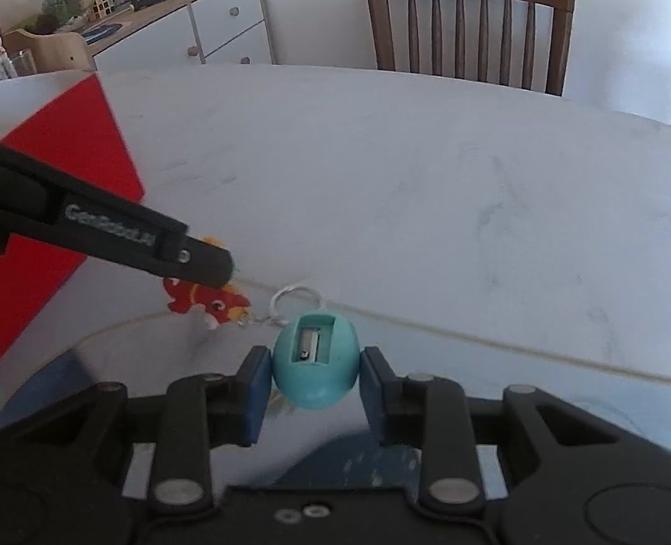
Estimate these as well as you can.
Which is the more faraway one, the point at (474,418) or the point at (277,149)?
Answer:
point at (277,149)
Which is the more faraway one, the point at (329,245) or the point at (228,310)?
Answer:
point at (329,245)
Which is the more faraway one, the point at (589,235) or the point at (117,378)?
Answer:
point at (589,235)
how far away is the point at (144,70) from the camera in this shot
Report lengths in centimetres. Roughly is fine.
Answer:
58
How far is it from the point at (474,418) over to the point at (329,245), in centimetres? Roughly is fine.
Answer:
20
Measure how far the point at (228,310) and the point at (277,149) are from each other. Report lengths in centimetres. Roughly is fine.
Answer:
19
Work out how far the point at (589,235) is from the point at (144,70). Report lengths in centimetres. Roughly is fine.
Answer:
60
